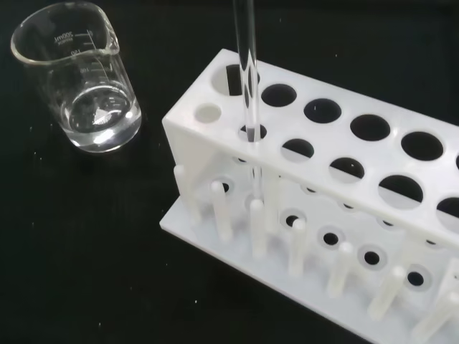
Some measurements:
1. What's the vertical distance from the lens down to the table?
It's 28.2 centimetres up.
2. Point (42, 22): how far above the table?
Its height is 8.9 centimetres.
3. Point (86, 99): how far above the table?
It's 5.4 centimetres up.
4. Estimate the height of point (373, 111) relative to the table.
It's 8.7 centimetres up.
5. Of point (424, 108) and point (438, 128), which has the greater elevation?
It's point (438, 128).
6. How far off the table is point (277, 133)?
Its height is 8.8 centimetres.
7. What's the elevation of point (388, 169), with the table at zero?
Its height is 8.8 centimetres.
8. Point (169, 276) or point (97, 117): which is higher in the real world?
It's point (97, 117).
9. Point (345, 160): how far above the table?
It's 8.4 centimetres up.
